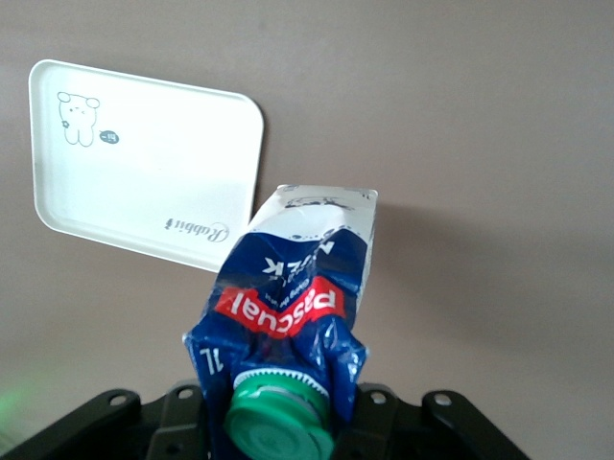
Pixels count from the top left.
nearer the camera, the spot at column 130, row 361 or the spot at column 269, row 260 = the spot at column 269, row 260
